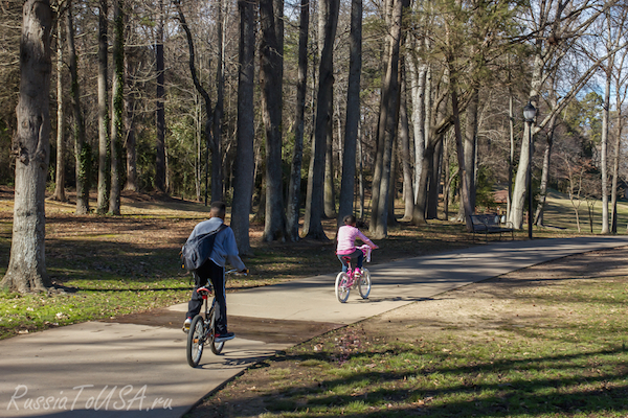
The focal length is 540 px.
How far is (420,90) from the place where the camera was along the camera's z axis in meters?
28.8

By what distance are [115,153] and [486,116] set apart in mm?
30081

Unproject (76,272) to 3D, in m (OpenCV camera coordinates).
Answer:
(-5.02, 1.34, 11.52)

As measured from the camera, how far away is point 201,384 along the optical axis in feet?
17.5

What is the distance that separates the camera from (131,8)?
65.4 feet

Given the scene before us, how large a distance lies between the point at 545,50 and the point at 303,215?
17.0m

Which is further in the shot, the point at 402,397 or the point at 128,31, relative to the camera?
the point at 128,31

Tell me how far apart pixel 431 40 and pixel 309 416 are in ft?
67.7

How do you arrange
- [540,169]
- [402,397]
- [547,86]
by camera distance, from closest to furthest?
[402,397]
[547,86]
[540,169]

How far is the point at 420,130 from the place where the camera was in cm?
2916

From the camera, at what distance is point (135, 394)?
4.93 metres

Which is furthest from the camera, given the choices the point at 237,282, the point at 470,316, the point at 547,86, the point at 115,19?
the point at 547,86

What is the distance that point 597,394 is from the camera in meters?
5.07

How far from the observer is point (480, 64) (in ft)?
72.1

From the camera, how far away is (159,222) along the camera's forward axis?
23.3 meters

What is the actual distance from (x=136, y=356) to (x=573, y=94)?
2611 cm

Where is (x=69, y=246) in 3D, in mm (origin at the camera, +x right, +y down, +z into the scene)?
(-6528, 992, 14516)

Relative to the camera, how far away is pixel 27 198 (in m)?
9.16

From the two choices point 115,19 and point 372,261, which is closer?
point 372,261

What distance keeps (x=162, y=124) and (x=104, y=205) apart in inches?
646

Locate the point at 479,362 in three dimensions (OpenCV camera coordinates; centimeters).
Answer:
(189, 174, 618)

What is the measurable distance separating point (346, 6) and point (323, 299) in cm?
2505
